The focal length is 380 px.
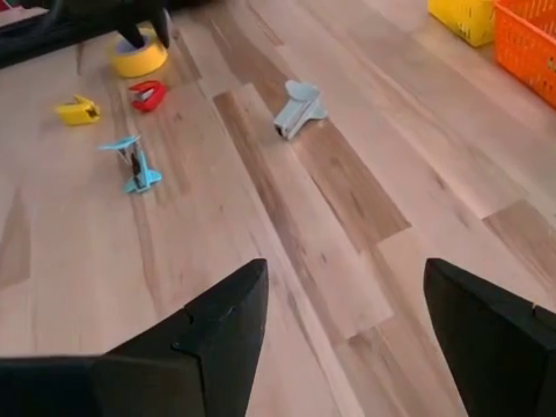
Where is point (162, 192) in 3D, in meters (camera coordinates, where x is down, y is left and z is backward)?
(-0.013, 0.096, -0.328)

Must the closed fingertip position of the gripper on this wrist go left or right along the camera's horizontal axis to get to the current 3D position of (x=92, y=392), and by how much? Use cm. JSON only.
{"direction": "left", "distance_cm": 4.0}

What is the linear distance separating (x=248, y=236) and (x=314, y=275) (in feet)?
0.198

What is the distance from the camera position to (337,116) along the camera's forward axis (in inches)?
13.38

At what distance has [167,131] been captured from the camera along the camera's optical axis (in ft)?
1.232

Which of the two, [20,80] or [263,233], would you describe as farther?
[20,80]

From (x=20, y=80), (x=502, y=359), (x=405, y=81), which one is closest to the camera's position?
(x=502, y=359)

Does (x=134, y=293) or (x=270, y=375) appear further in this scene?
(x=134, y=293)

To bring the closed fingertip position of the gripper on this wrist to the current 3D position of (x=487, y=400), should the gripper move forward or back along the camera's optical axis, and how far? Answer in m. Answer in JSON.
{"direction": "back", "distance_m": 0.036}

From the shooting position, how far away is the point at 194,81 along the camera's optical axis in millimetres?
418

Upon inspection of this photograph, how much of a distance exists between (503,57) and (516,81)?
0.026 metres

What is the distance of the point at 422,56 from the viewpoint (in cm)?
36.8

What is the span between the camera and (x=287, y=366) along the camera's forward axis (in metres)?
0.221

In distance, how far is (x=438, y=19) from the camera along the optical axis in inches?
15.72

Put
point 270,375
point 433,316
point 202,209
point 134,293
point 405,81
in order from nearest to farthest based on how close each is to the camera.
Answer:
point 433,316
point 270,375
point 134,293
point 202,209
point 405,81

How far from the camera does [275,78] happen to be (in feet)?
1.290

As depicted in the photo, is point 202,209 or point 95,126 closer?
point 202,209

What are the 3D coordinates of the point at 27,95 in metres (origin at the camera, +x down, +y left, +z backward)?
(-0.132, 0.292, -0.467)

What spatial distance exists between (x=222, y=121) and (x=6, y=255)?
210mm

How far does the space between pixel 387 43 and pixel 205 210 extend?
0.265 meters

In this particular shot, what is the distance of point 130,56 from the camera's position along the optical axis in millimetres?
433

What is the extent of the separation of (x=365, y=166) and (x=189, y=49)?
0.938 ft

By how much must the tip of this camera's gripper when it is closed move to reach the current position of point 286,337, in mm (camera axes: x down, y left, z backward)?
(61, 16, -124)

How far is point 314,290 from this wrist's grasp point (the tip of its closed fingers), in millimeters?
143

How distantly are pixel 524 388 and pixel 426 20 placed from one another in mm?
439

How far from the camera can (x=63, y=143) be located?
0.398 m

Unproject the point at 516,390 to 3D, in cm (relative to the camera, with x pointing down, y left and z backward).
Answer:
(3.3, -4.3, -6.3)
